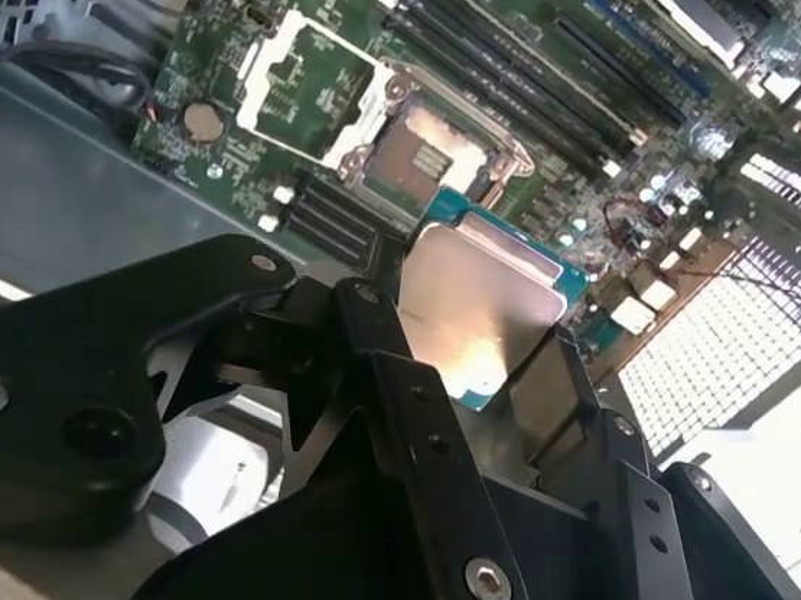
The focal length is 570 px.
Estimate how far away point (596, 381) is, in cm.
36.3
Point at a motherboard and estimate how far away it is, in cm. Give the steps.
Location: (578, 104)
Edges: (140, 129), (787, 129)
Span in pixels = 787 - 140 = 647 px
Physical span ≈ 33.3 cm
Distance = focal length · physical span / span in pixels = 570 · 33.3 / 647 = 29.3 cm
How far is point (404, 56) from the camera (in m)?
0.296
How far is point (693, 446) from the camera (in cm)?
25.9
